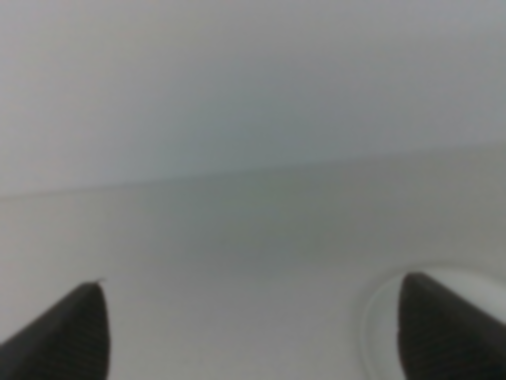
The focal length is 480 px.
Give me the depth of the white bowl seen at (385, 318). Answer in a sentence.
The z-distance from the camera to the white bowl seen at (385, 318) is 19 inches.
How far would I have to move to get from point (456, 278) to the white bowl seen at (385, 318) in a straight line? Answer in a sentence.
Going straight from point (456, 278) to the white bowl seen at (385, 318) covers 4 inches.
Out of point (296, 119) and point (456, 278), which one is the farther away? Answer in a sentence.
Of point (296, 119) and point (456, 278), the one farther from the camera is point (296, 119).
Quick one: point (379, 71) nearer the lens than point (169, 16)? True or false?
False.
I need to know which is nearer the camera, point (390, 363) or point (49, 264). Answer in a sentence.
From the camera's viewpoint, the closer of point (390, 363) and point (49, 264) is point (390, 363).
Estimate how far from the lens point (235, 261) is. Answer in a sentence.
The range from the camera to point (235, 261) is 22 inches.
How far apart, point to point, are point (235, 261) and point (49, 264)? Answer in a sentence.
From point (235, 261) to point (49, 264) it is 8 inches.
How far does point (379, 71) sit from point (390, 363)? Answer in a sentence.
The estimated distance from point (379, 71) to point (390, 363) is 13 inches.
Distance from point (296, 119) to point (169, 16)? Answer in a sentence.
In the real scene, point (169, 16) and point (296, 119) are separated by 8 inches, point to point.
